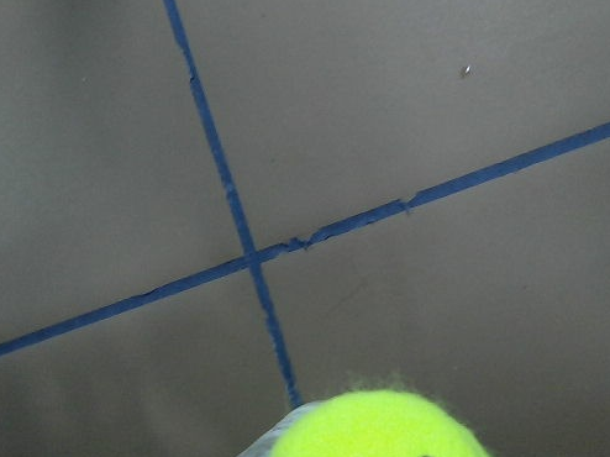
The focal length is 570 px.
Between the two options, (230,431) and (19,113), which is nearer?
(230,431)

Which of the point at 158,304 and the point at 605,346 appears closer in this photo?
the point at 605,346

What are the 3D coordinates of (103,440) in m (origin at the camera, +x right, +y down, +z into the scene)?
(-0.165, 0.173, 0.476)

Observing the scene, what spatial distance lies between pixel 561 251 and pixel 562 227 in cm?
1.6

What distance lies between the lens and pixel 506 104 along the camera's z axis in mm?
405

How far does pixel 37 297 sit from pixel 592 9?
1.628 ft

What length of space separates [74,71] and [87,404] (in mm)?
287

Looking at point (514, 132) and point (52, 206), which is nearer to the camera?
point (514, 132)

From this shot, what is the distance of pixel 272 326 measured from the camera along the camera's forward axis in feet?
1.451

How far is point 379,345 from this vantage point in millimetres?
418

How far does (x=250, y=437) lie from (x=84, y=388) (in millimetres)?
150

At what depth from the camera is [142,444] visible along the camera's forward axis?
1.530ft

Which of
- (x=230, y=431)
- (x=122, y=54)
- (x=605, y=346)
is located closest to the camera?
(x=605, y=346)

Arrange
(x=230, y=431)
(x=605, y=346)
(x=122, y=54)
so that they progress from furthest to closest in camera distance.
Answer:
(x=122, y=54)
(x=230, y=431)
(x=605, y=346)

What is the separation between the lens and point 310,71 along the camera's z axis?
449mm

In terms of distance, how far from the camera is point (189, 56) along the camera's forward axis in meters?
0.480

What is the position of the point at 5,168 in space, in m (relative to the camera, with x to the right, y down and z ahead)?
(-0.269, -0.054, 0.524)

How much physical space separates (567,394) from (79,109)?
1.478 ft

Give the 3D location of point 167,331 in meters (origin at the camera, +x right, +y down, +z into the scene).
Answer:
(-0.111, 0.083, 0.467)

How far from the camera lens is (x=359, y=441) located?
0.121 meters

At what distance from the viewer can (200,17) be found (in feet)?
1.576

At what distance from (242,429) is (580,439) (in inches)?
9.54

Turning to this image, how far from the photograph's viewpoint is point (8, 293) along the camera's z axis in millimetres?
514
